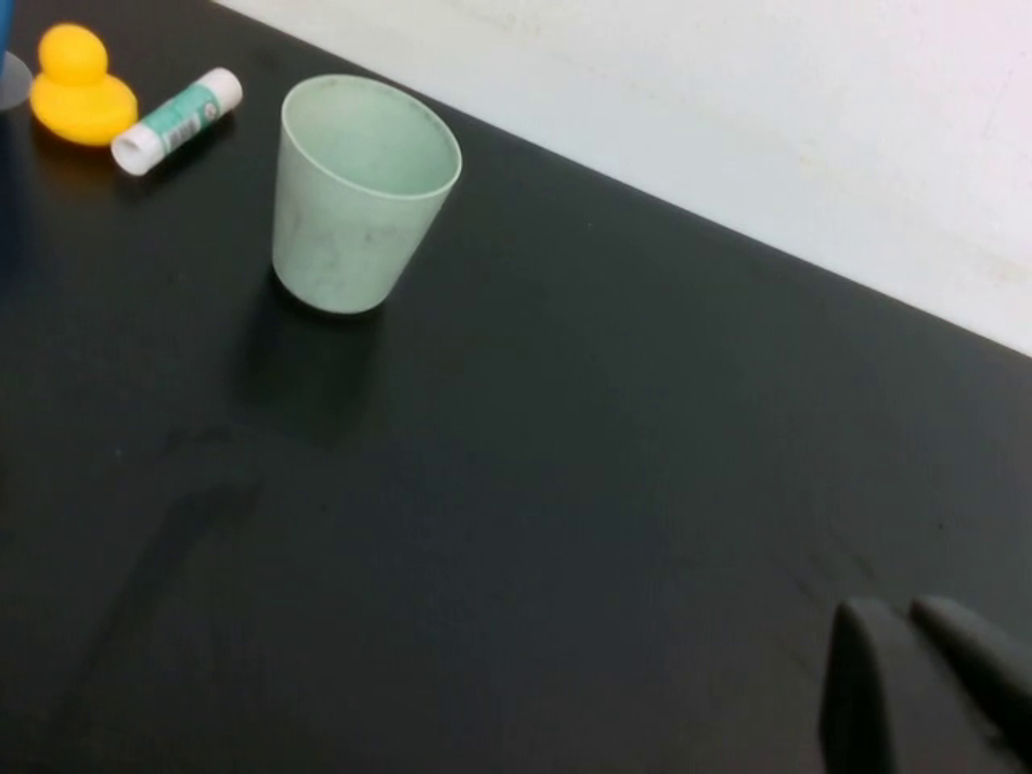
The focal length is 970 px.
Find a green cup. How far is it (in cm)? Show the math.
Pixel: (371, 165)
Opposite edges: (358, 311), (376, 81)
Size in the image = √((376 − 358)² + (311 − 81)²) = 231 px
Actual size ≈ 10.5 cm
Depth = focal length × actual size ÷ size in the image = 970 × 10.5 ÷ 231 = 44.1 cm
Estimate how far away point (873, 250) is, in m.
0.639
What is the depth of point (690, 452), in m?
0.495
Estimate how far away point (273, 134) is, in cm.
53.1
